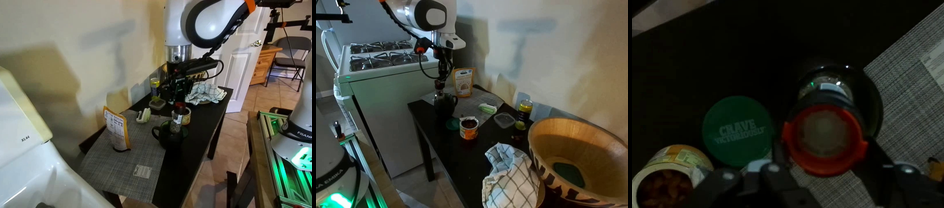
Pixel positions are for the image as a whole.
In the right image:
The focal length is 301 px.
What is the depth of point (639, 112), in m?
0.365
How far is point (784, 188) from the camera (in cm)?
10.7
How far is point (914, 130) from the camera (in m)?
0.391
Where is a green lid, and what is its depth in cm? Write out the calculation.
Location: (738, 131)
Edges: (705, 145), (770, 116)
Apparent size = √((770 - 705)² + (145 - 116)²) = 71 px
Actual size ≈ 8.9 cm
Distance from the camera = focal length · actual size / apparent size = 301 · 8.9 / 71 = 37.7 cm
